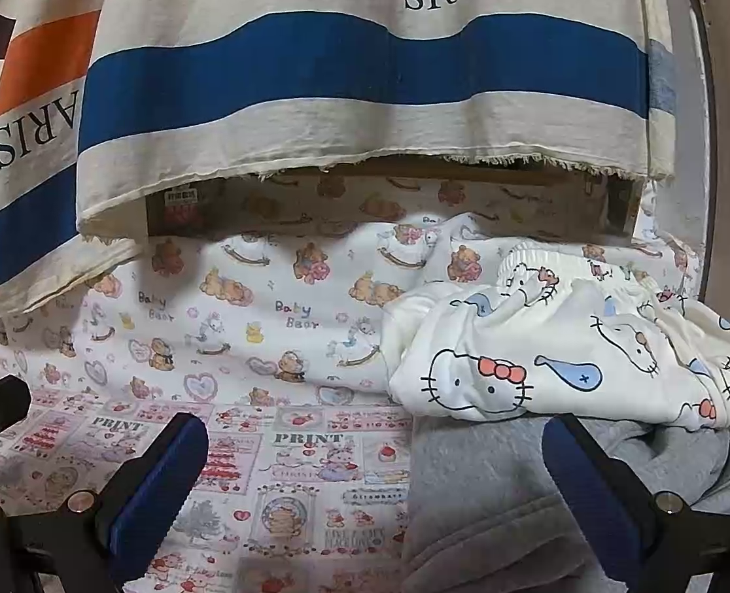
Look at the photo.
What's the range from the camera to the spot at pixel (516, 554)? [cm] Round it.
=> approximately 12 cm
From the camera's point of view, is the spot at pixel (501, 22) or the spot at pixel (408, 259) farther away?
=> the spot at pixel (408, 259)
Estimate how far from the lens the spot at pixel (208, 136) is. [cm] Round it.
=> approximately 26 cm
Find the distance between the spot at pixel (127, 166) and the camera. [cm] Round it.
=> approximately 23 cm
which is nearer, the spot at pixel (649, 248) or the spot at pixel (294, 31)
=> the spot at pixel (294, 31)
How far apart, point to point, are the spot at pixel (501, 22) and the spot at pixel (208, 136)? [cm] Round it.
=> approximately 23 cm
